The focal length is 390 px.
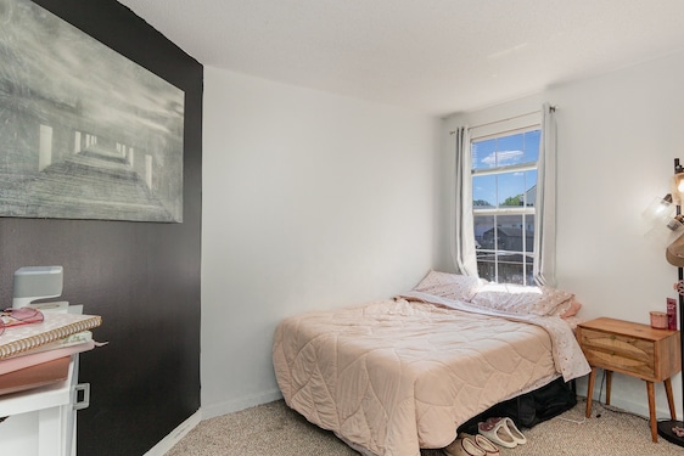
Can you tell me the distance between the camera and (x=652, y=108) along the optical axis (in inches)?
108

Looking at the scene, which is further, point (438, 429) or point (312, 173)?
point (312, 173)

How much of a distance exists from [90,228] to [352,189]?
7.05ft

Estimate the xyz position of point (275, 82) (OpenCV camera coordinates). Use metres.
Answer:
(-0.52, -1.15, 3.09)

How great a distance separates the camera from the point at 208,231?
276cm

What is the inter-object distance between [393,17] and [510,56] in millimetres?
1000

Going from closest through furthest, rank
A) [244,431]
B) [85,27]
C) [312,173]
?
[85,27] < [244,431] < [312,173]

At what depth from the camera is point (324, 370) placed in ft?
8.02

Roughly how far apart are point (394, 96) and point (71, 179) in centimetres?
262

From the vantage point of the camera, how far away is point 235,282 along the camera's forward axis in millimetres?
2890

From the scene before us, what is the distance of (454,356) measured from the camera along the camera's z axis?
7.04ft

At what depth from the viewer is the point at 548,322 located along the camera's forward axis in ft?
9.03

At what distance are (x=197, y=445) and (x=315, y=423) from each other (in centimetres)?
71

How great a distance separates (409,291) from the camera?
3.97 m

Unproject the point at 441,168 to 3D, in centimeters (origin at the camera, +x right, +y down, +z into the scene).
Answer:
(108, -65, 427)

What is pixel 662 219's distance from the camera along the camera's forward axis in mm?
2665

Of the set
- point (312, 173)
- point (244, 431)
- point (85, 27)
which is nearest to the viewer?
point (85, 27)

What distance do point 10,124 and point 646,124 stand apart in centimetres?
365

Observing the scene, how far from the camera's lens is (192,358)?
2.64 meters

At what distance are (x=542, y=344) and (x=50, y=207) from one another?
2.83m

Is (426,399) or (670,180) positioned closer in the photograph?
(426,399)

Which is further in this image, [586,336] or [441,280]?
[441,280]

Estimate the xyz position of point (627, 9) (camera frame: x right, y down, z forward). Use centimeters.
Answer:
(150, -116, 206)
